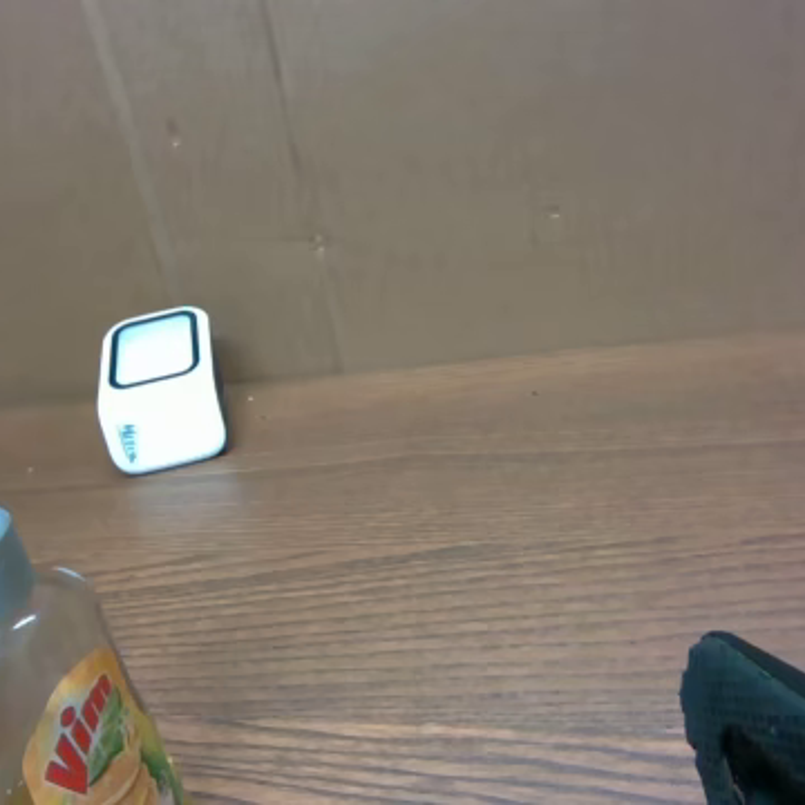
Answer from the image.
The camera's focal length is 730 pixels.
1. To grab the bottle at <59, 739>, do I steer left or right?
Left
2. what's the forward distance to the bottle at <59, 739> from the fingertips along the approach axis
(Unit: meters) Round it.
0.08 meters
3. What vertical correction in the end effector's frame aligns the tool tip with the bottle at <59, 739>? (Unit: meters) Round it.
Down: 0.10 meters
